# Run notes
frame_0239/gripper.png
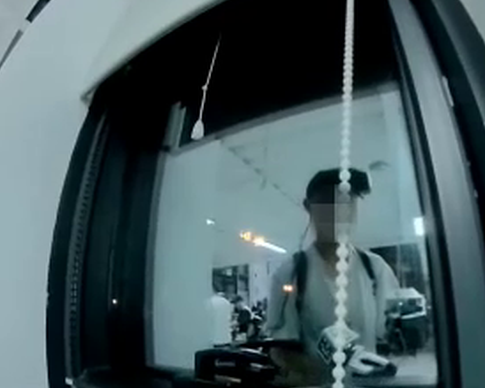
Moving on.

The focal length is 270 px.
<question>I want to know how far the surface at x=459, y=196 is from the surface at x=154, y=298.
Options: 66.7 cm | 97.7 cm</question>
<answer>66.7 cm</answer>
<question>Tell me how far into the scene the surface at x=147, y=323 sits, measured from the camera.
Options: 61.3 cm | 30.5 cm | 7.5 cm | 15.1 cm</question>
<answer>61.3 cm</answer>
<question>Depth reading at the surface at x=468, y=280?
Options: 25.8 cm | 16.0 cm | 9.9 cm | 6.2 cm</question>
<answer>16.0 cm</answer>
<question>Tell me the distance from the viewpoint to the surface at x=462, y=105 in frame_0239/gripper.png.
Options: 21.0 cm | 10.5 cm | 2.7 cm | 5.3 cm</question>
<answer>21.0 cm</answer>
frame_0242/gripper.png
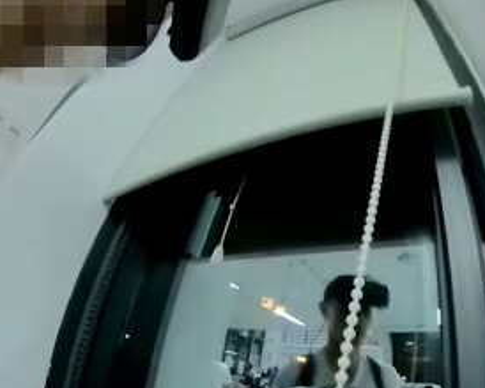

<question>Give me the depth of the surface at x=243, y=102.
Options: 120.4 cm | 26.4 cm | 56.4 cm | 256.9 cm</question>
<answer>56.4 cm</answer>
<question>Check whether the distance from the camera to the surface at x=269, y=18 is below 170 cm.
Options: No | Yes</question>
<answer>Yes</answer>
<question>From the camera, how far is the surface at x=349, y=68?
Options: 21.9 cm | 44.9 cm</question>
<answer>44.9 cm</answer>
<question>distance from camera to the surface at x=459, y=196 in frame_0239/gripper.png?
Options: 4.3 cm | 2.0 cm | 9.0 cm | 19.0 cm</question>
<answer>19.0 cm</answer>
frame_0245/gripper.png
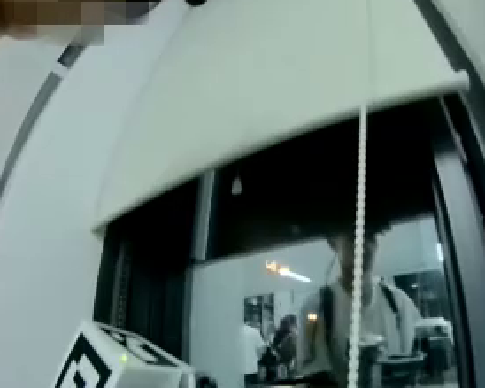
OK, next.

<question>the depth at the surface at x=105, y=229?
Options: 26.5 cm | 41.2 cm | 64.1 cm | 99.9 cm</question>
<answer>64.1 cm</answer>
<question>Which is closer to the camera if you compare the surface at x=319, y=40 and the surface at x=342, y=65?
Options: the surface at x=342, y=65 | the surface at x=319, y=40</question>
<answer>the surface at x=342, y=65</answer>
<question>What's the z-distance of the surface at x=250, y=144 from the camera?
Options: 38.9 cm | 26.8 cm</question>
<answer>38.9 cm</answer>
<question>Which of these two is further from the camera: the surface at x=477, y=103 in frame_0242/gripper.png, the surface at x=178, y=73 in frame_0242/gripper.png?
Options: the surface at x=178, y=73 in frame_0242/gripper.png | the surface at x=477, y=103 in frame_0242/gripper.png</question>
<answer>the surface at x=178, y=73 in frame_0242/gripper.png</answer>
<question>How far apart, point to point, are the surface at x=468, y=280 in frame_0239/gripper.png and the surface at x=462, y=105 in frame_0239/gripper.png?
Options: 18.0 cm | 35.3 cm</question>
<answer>18.0 cm</answer>
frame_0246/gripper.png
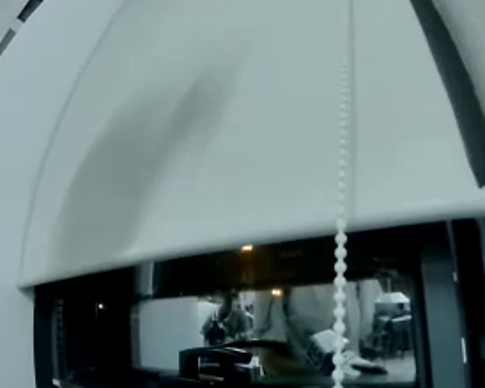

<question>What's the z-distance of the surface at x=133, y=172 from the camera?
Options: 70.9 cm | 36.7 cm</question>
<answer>36.7 cm</answer>
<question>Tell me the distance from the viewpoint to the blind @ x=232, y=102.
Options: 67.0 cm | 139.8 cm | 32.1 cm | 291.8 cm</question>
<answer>32.1 cm</answer>
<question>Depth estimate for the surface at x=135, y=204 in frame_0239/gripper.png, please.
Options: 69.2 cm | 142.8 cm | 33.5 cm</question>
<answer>69.2 cm</answer>
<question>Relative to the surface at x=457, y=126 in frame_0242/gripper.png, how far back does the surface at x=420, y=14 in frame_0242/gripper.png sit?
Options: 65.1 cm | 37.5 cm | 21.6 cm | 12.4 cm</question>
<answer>21.6 cm</answer>
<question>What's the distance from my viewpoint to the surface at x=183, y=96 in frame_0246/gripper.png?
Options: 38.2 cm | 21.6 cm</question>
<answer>38.2 cm</answer>
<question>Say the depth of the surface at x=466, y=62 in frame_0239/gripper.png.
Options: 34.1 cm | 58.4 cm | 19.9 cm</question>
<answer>19.9 cm</answer>
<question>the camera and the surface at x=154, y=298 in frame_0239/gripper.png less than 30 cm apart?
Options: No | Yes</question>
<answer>No</answer>
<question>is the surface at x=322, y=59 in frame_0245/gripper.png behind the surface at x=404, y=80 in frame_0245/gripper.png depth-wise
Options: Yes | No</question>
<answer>Yes</answer>
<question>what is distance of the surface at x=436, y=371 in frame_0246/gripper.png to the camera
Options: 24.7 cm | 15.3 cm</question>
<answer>15.3 cm</answer>
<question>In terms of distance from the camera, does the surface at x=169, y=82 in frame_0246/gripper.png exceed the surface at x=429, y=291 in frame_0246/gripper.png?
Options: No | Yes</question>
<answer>Yes</answer>
